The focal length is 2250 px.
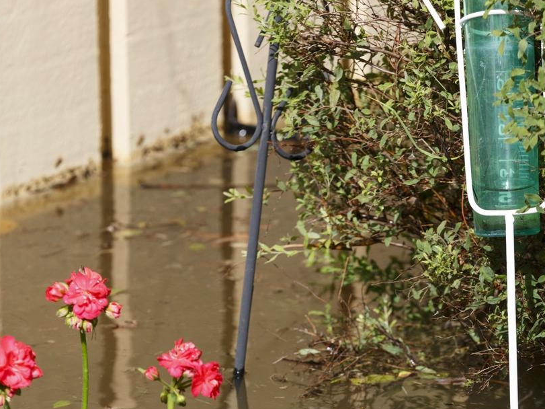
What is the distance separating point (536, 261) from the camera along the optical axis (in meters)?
6.53

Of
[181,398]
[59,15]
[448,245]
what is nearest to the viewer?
[181,398]

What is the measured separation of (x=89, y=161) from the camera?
1287cm

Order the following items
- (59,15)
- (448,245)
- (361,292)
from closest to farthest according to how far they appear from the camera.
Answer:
(448,245)
(361,292)
(59,15)

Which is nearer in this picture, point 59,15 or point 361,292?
point 361,292

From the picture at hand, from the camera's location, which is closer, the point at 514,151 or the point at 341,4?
the point at 514,151

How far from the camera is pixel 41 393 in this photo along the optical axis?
23.8 feet

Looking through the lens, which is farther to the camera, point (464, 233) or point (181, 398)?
point (464, 233)

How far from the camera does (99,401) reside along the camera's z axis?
23.3 feet

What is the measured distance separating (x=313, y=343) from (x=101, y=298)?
2.51m

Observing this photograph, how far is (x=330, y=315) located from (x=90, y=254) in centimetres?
262

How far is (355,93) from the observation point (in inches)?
306

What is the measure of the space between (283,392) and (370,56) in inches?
48.5

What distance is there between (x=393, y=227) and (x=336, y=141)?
1.10ft

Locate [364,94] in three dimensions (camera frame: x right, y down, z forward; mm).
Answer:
(289, -345, 7064)

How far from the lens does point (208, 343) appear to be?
8.16 m

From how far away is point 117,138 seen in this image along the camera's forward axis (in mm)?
13396

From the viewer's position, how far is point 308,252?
7.40m

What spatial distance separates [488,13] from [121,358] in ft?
9.42

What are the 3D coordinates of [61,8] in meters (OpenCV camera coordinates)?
(-1.14, -1.06, 12.16)

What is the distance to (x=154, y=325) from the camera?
851 centimetres

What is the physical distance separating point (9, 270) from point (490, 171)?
15.0ft

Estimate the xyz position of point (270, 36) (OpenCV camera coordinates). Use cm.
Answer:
(-1, -50, 676)
